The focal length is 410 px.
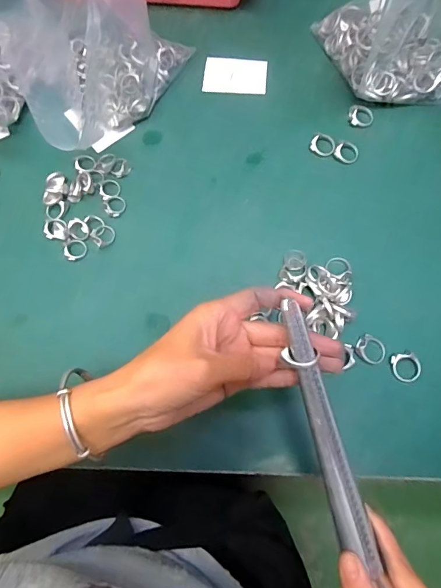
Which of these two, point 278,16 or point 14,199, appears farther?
point 278,16

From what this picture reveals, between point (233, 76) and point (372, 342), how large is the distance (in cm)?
35.0

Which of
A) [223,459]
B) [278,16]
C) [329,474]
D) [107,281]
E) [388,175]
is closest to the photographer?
[329,474]

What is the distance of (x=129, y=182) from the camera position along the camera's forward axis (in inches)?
17.57

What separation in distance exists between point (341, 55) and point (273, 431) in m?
0.428

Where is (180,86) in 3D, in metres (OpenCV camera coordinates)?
(-0.049, -0.251, 0.483)

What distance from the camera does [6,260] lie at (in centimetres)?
41.7

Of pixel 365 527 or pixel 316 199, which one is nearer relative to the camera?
pixel 365 527

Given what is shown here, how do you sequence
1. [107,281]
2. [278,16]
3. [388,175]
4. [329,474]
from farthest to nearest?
[278,16] > [388,175] > [107,281] > [329,474]

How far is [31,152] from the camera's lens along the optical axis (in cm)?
45.1

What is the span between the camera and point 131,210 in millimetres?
434

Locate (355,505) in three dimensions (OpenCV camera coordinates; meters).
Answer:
(0.085, 0.133, 0.269)

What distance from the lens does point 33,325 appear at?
39.6 cm

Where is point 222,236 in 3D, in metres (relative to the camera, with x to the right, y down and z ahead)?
(0.002, -0.060, 0.427)

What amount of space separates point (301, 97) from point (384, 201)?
0.158m

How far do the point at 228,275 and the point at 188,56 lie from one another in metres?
0.290

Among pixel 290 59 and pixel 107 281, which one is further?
pixel 290 59

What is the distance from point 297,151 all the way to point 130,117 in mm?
194

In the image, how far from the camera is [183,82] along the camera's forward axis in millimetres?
485

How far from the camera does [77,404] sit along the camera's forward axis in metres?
0.262

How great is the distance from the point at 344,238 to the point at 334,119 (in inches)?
5.75

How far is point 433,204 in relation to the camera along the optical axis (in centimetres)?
44.3

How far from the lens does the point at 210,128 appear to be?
471mm
